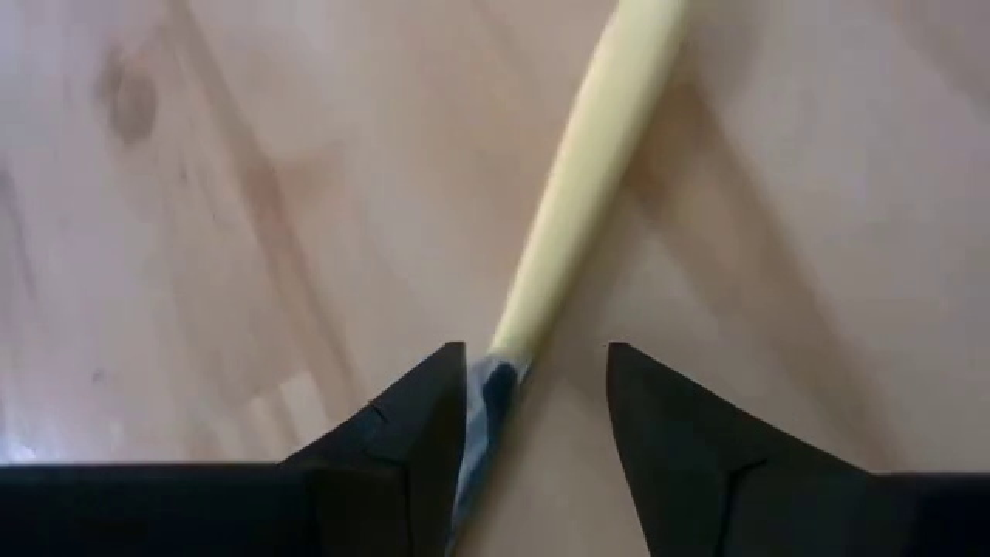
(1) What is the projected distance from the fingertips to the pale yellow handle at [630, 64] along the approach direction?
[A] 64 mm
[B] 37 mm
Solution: B
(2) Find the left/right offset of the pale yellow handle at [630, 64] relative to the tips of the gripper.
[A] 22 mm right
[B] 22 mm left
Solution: A
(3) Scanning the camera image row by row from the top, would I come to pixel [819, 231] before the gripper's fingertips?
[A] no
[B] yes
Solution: B
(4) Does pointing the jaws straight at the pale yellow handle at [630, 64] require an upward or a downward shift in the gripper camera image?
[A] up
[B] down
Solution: A
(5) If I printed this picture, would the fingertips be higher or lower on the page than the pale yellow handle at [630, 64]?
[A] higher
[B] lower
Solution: B
